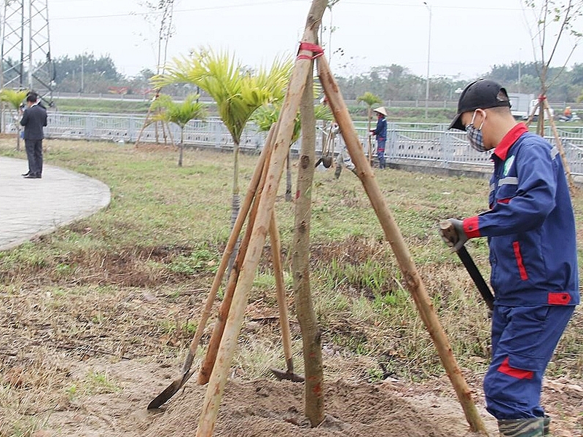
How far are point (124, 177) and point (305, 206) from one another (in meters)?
12.0

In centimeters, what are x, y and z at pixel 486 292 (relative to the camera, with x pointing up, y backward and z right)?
(-33, -337, 88)

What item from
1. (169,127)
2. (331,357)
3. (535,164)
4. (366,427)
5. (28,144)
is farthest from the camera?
(169,127)

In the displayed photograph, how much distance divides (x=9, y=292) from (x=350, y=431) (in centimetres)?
343

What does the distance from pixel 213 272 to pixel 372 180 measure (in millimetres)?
3775

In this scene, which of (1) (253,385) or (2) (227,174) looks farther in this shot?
(2) (227,174)

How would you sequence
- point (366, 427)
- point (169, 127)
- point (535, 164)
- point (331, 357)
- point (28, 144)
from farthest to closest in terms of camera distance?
point (169, 127)
point (28, 144)
point (331, 357)
point (366, 427)
point (535, 164)

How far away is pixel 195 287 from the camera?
6388 mm

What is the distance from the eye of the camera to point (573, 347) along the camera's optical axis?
4.98 meters

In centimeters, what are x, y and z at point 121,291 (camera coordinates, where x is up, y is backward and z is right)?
(-60, -605, -139)

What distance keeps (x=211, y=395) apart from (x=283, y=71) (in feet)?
10.1

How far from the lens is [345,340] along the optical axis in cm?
511

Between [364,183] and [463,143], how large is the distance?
1600cm

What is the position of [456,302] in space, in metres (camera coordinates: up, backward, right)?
(-0.64, -5.67, 1.25)

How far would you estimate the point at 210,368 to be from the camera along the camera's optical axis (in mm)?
3579

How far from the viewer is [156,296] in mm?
6090

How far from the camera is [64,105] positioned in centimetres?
5022

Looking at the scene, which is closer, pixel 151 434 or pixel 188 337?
pixel 151 434

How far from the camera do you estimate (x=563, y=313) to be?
3.07 metres

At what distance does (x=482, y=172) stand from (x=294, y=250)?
48.8 ft

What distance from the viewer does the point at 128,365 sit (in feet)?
14.9

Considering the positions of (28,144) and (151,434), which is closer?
(151,434)

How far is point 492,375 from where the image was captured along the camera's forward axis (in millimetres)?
3141
